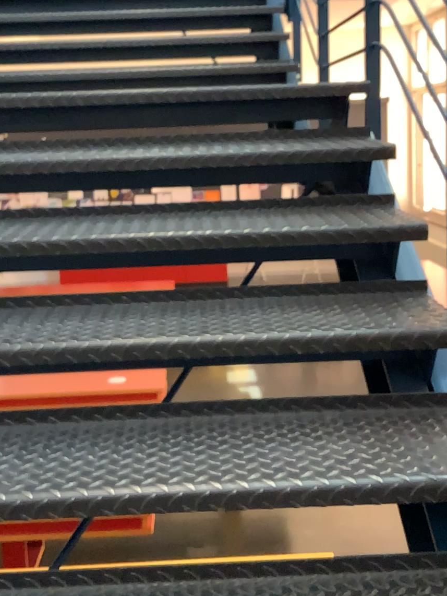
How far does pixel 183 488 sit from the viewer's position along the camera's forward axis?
56.0 inches

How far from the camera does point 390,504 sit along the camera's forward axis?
144 cm

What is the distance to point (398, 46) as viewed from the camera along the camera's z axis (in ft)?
7.63

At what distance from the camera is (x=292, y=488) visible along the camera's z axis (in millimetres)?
1411

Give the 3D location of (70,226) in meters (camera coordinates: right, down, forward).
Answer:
(-0.38, -0.18, 2.08)

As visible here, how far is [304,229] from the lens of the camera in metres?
2.07

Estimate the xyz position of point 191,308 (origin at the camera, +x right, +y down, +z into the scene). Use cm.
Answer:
(-7, 2, 178)

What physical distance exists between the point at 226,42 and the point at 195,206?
224 centimetres

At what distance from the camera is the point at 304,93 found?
2.64 metres

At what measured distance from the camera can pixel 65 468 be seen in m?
1.48

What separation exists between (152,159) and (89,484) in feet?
3.85

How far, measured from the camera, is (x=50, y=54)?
412 cm

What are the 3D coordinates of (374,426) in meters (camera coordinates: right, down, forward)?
(0.28, 0.24, 1.61)

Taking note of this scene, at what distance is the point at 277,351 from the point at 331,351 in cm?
12

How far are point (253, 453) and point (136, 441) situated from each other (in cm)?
23

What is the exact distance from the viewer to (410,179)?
2318 mm
